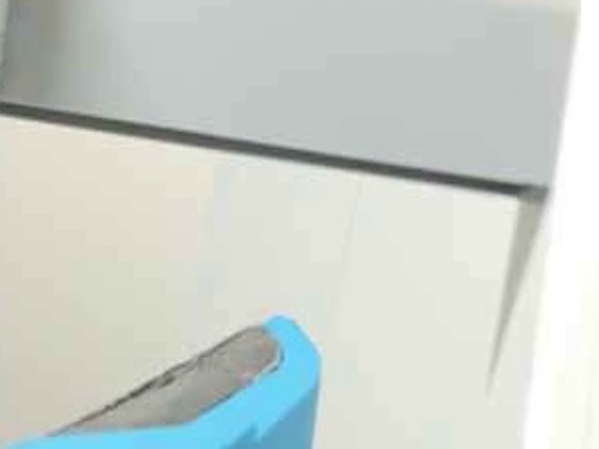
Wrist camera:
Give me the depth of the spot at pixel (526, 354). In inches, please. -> It's 7 inches away.
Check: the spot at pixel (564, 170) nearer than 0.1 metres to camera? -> no
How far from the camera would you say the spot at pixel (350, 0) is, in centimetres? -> Roughly 19 centimetres from the viewpoint.
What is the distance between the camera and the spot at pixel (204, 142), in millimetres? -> Estimated at 198 millimetres.
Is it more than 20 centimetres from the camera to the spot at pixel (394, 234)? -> yes
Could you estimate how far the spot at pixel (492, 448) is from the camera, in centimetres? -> That's 19 centimetres.
